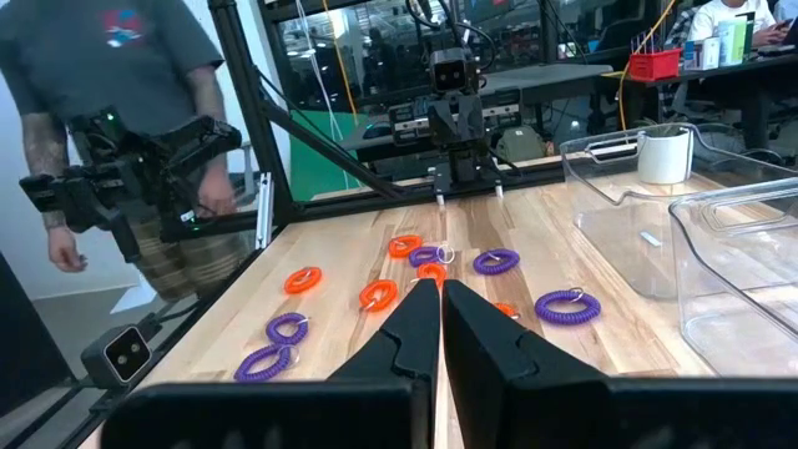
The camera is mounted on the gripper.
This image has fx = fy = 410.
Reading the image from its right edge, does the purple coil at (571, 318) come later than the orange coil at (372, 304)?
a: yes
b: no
b
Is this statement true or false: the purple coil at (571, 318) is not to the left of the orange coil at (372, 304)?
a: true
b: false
a
